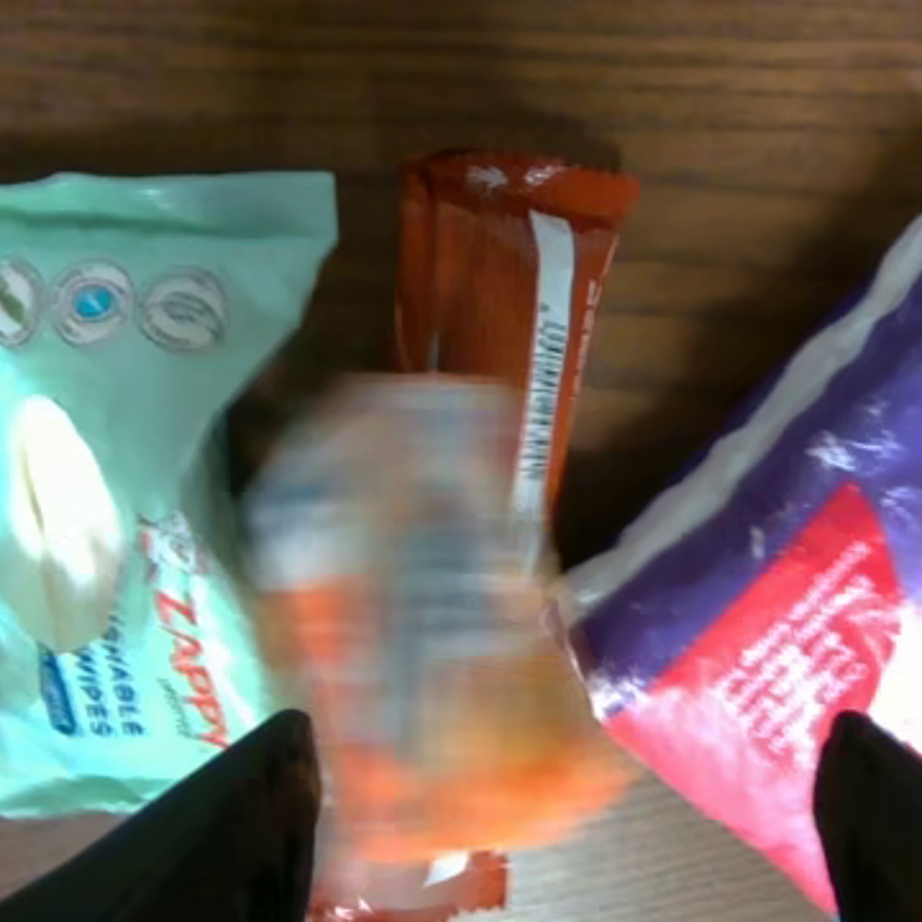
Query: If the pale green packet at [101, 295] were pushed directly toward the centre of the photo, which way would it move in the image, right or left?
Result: Right
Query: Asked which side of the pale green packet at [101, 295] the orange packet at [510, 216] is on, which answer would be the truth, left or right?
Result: Right
